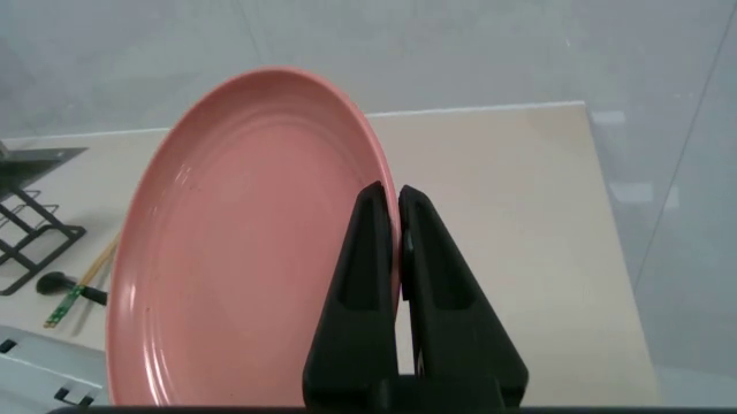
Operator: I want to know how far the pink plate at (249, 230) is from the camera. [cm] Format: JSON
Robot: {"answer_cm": 16.7}
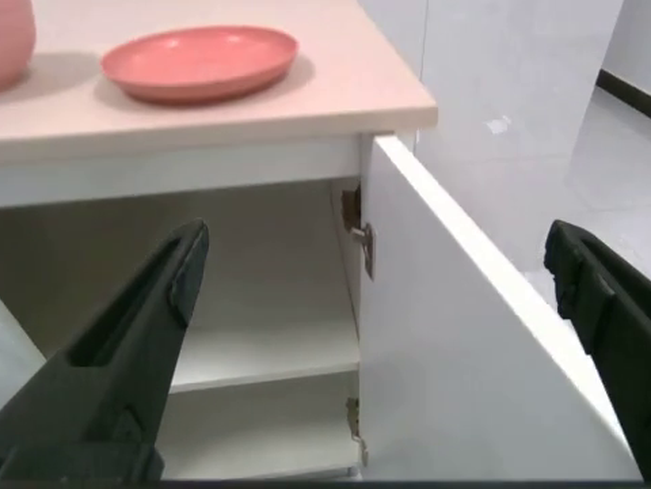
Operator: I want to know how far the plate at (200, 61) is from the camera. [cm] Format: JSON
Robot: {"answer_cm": 43.2}
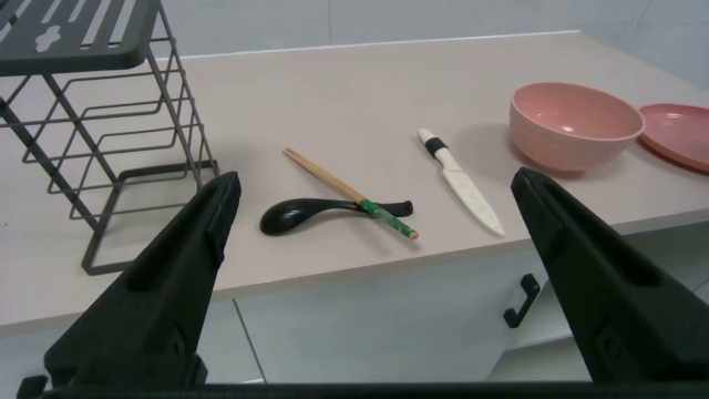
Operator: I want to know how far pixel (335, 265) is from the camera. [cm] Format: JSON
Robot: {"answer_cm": 34.5}
